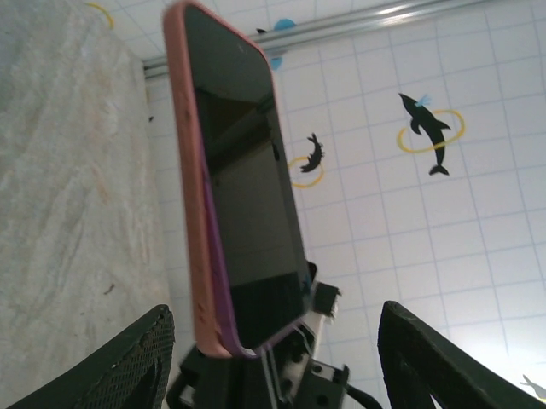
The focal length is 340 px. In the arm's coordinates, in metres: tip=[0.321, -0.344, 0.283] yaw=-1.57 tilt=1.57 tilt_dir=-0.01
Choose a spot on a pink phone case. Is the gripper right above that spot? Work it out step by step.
Pink phone case: pixel (209, 274)
Going straight down, the gripper lands: left of the image
Offset right in the image ~ 0.002 m
Offset up in the image ~ 0.029 m
Image right, in the arm's axes = (cos(yaw), sin(yaw)) = (cos(-1.57), sin(-1.57)) = (0.001, -1.000)
Image up, in the arm's axes = (-sin(yaw), cos(yaw)) = (1.000, 0.001)
Move = offset right * image right + offset up * image up = 0.002 * (0.001, -1.000) + 0.029 * (1.000, 0.001) = (0.029, -0.002) m
New position = tip + move = (0.321, -0.344) + (0.029, -0.002) = (0.350, -0.346) m
Length of the move = sqrt(0.029**2 + (-0.002)**2) = 0.029 m
Lined up (within 0.02 m)? 0.029 >= 0.02, so no
